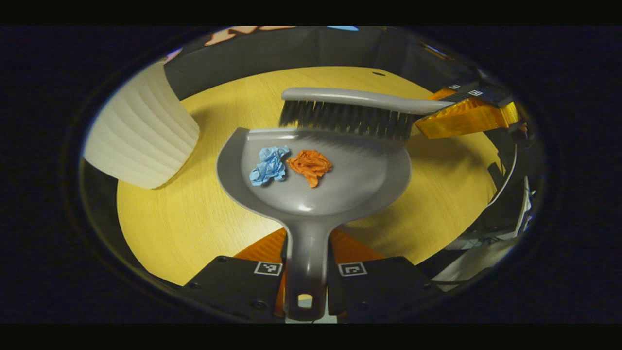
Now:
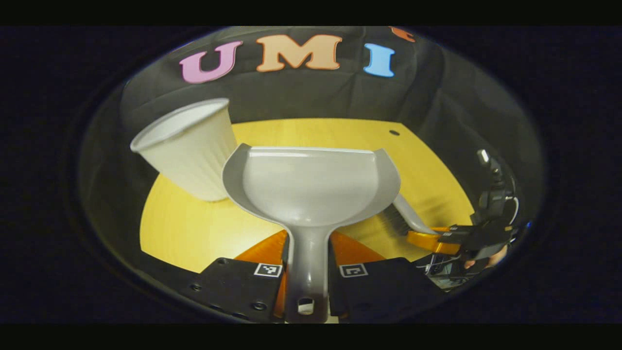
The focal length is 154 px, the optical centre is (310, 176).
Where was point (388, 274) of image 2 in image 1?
on the gripper
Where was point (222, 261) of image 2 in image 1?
on the gripper
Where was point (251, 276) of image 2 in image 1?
on the gripper
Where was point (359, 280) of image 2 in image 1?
on the gripper
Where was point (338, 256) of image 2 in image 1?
on the gripper
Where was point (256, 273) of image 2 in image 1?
on the gripper
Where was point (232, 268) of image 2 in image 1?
on the gripper
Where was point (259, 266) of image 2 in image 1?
on the gripper
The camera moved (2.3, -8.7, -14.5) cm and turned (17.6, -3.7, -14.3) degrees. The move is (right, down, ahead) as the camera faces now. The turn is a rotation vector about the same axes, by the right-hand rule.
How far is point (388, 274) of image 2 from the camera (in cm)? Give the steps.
Same point in image 1: it moves with the camera, so can't triangulate
Estimated depth ≈ 5.7 cm
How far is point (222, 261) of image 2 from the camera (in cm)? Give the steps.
Same point in image 1: it moves with the camera, so can't triangulate
Estimated depth ≈ 7.0 cm
